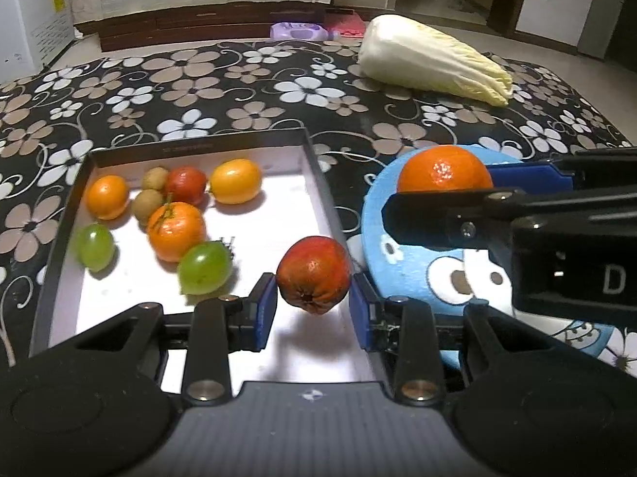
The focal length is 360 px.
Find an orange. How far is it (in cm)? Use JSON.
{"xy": [445, 168], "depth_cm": 12.6}
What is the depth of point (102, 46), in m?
1.51
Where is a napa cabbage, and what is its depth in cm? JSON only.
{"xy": [431, 60], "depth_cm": 38.0}
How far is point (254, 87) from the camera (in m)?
0.40
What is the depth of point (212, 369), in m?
0.07
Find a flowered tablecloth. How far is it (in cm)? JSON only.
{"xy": [217, 86], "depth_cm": 39.7}
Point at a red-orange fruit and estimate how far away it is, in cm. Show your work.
Pixel: (313, 274)
Edges: (300, 308), (331, 237)
Span in pixels = sqrt((331 - 300)^2 + (308 - 237)^2) = 77 px
True span ≈ 3.3 cm
Depth = focal length * true span / span in pixels = 360 * 3.3 / 77 = 15.4 cm
